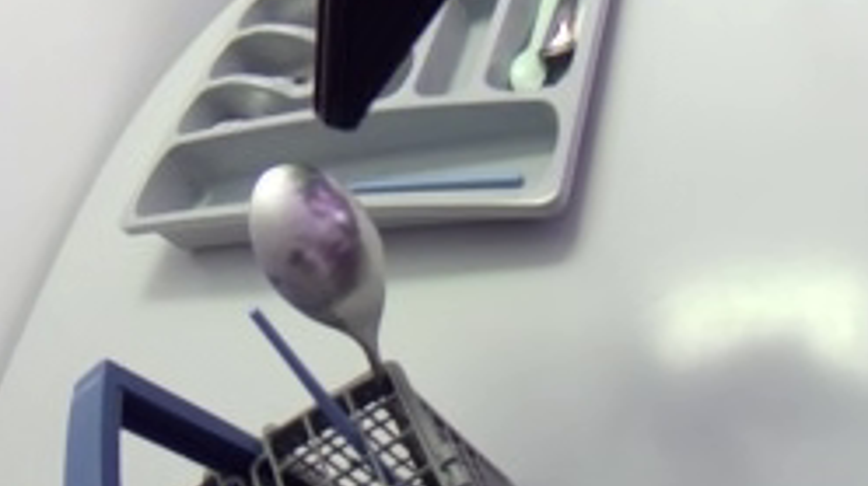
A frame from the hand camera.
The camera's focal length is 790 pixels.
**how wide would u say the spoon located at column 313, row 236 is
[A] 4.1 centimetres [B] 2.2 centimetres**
A

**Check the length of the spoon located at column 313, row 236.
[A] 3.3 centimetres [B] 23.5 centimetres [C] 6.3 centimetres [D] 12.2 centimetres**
C

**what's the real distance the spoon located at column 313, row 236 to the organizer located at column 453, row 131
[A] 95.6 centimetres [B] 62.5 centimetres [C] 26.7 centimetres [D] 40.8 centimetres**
C

